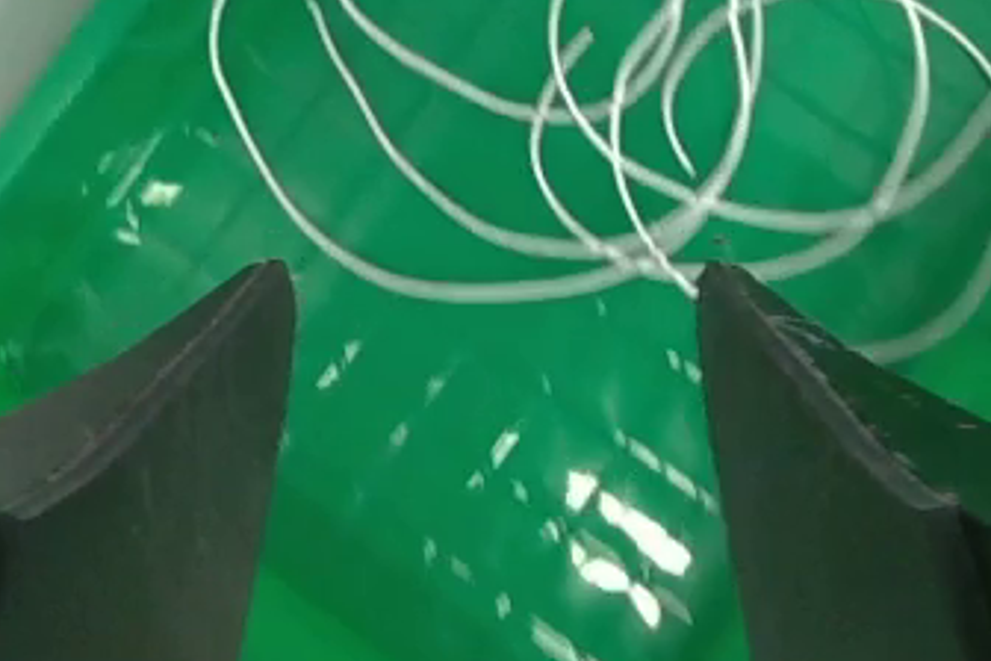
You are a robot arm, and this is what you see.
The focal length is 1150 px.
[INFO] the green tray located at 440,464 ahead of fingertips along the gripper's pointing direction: 59 millimetres.
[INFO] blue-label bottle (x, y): No blue-label bottle in view.
